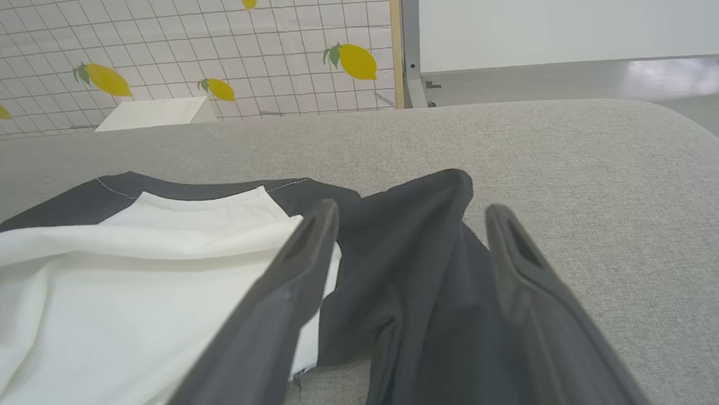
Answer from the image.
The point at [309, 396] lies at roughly 19.4 cm from the camera.
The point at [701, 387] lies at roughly 17.6 cm from the camera.
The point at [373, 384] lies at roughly 18.6 cm from the camera.
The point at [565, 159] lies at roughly 30.5 cm from the camera.
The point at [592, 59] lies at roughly 92.9 cm from the camera.
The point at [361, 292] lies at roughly 20.3 cm from the camera.
